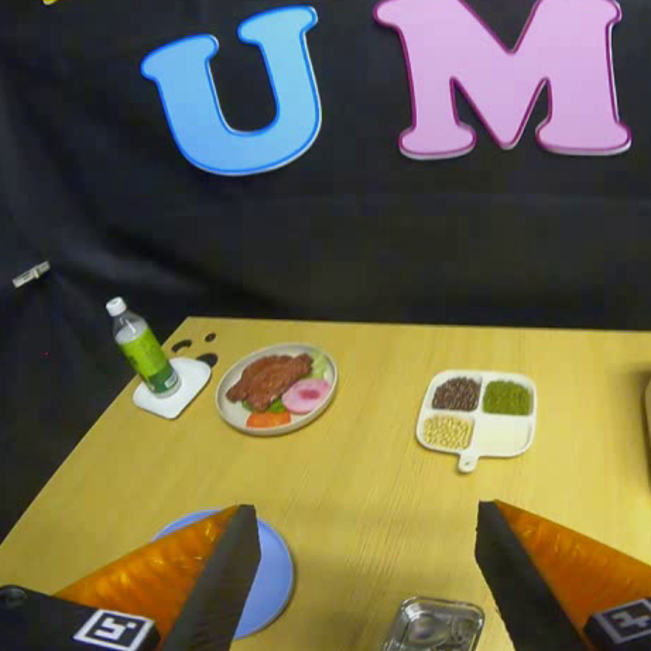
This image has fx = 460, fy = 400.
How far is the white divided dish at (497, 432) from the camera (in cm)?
61.8
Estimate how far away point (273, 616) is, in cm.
39.3
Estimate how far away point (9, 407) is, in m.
0.84
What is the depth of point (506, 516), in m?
0.13
